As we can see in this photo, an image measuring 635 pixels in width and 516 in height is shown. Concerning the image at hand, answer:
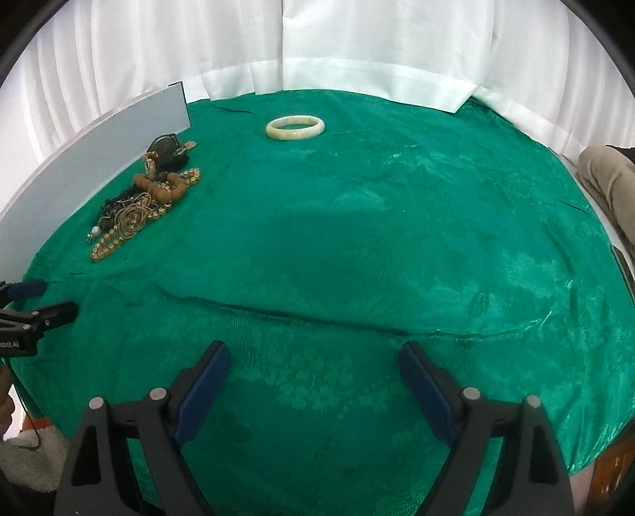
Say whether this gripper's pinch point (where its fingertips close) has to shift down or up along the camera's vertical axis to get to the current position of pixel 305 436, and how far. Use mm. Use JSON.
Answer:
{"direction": "down", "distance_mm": 34}

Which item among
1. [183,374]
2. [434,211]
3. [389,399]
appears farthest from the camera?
[434,211]

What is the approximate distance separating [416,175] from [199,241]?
19.9 centimetres

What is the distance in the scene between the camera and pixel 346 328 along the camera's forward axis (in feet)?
0.39

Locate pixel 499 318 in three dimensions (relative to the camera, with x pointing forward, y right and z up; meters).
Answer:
(0.115, 0.113, -0.028)

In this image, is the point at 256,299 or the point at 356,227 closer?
the point at 256,299

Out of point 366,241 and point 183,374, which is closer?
point 183,374

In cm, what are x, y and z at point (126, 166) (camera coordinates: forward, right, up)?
(27.4, -29.8, 16.8)

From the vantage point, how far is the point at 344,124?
11.35 inches

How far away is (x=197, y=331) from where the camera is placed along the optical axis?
11.8 cm

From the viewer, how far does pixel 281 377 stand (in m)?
0.10

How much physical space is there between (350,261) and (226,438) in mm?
118

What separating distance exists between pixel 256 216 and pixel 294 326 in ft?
0.30

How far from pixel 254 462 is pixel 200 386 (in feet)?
0.15

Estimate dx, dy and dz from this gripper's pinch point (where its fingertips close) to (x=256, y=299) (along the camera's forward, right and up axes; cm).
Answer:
(0.1, -3.2, 2.2)

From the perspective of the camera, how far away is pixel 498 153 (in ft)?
0.89

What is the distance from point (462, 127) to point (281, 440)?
511mm

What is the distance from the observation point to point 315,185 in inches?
7.64

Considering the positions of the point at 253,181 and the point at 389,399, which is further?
the point at 253,181

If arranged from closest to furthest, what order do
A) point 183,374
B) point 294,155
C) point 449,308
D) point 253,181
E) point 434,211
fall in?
point 183,374 → point 449,308 → point 434,211 → point 253,181 → point 294,155

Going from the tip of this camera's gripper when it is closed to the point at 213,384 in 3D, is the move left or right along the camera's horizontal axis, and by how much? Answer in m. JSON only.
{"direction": "left", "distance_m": 0.042}

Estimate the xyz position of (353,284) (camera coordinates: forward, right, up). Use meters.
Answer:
(0.135, 0.022, -0.006)

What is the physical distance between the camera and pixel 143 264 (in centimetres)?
14.8

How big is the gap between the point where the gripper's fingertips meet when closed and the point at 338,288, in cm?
3.1

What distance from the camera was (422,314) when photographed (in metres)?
0.12

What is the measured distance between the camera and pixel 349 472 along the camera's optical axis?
0.253ft

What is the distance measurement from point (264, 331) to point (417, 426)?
0.09 meters
